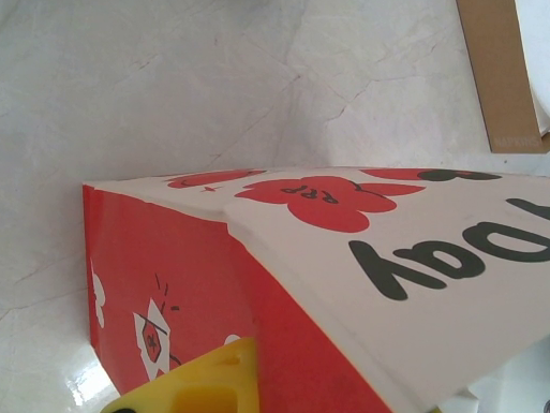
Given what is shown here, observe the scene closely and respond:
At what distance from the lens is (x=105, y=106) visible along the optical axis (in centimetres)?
26.4

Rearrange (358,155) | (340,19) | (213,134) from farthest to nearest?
(358,155) > (340,19) > (213,134)

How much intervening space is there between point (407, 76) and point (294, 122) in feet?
0.474

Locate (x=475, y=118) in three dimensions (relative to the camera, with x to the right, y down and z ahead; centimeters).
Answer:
(22.8, -10.0, 48.1)

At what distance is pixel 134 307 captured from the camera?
0.168 metres

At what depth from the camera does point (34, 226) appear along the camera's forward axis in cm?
25.0

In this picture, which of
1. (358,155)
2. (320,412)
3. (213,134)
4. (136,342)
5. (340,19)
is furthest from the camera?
(358,155)

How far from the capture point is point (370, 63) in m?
0.384

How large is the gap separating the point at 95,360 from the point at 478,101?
0.463m

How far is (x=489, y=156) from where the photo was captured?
50.4cm

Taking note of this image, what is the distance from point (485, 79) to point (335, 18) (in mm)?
208

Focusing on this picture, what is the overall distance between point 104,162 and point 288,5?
188 mm

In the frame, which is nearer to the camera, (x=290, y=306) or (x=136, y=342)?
(x=290, y=306)

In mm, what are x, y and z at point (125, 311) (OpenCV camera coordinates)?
(-65, 46, 181)

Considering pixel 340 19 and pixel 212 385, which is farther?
pixel 340 19

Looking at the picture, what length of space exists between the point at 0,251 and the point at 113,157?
0.282 ft

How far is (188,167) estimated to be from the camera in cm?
29.8

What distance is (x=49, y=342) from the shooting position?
261mm

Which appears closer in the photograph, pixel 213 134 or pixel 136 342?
pixel 136 342

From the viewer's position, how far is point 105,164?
268 mm

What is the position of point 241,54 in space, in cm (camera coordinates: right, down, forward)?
(-2.5, -11.4, 31.3)

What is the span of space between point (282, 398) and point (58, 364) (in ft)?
0.835

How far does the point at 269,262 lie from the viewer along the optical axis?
79mm
